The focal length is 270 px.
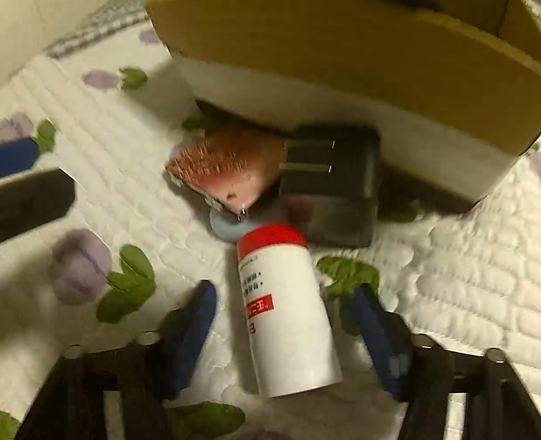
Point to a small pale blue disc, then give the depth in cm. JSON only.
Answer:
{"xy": [227, 227], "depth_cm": 14.4}

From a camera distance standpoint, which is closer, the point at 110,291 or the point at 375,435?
the point at 375,435

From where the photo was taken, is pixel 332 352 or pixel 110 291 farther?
pixel 110 291

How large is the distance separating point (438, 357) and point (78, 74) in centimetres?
32.6

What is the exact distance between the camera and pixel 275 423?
0.094 meters

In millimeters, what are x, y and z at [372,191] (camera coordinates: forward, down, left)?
(100, -11, -40)

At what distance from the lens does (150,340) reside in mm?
75

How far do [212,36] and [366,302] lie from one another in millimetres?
147

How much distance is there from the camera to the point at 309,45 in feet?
0.318

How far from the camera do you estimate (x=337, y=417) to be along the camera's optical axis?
0.092 meters

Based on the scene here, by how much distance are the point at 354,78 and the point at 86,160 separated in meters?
0.174

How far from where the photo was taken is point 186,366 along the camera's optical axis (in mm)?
77

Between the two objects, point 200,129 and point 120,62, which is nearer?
point 200,129

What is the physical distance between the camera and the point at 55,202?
0.075 meters

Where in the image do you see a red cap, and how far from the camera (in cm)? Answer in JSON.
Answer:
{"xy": [272, 237], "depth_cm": 12.4}

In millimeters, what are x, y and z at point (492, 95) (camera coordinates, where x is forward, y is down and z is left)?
(66, -46, -80)

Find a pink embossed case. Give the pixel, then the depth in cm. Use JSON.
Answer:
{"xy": [227, 168], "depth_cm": 14.6}

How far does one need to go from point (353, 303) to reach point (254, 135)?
0.112m

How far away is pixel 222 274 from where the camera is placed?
0.138m

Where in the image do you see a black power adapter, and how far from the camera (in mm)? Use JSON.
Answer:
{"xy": [332, 183], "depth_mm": 104}

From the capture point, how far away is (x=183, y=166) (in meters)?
0.157
